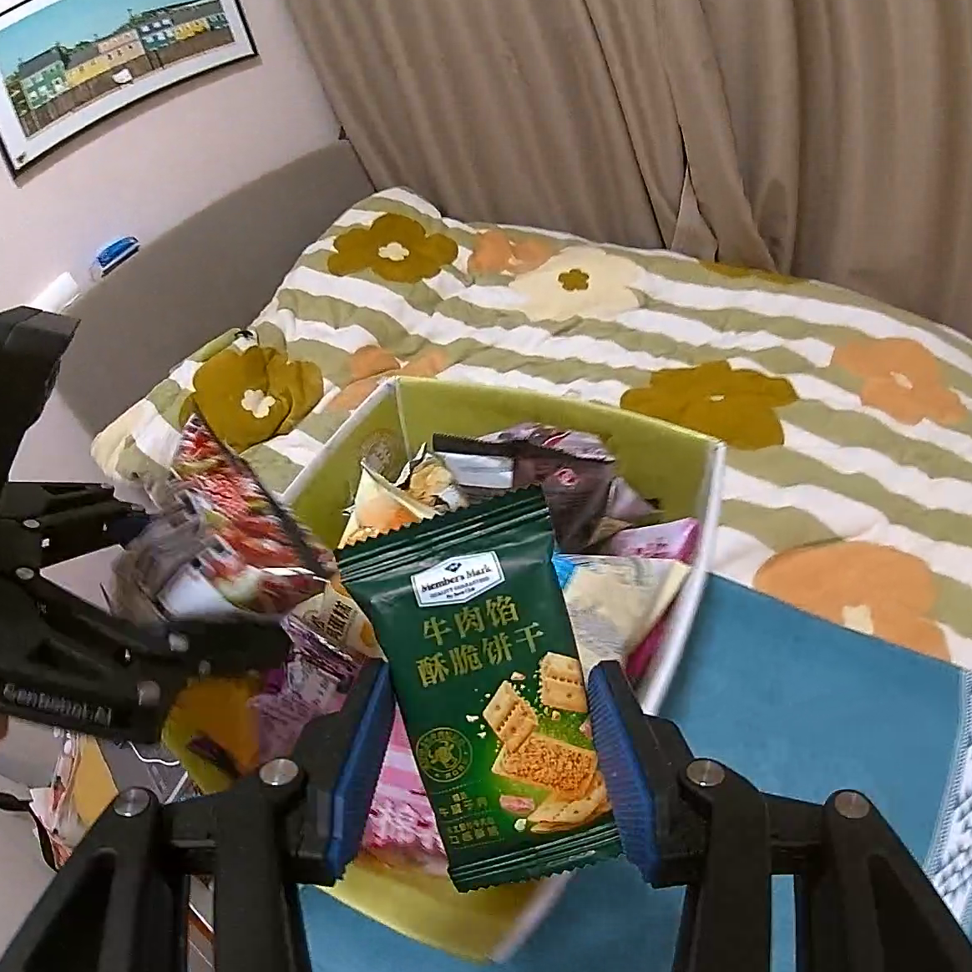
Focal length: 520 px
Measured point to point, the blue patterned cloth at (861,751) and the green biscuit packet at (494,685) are 298 mm apart.
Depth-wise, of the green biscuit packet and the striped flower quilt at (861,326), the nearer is the green biscuit packet.
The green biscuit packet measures 43 mm across.
